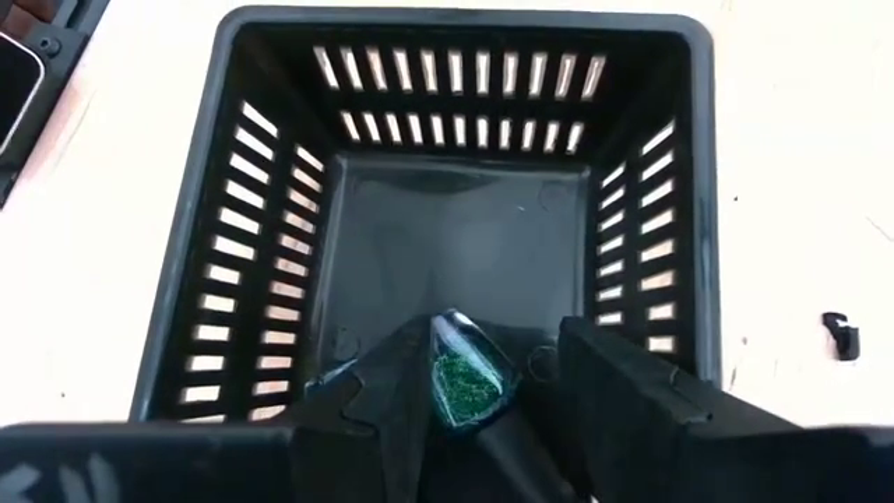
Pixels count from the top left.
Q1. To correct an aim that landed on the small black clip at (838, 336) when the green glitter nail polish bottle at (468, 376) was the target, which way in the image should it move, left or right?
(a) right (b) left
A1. (b) left

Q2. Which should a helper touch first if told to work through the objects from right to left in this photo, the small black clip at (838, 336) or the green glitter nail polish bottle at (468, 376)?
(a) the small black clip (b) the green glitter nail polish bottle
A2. (a) the small black clip

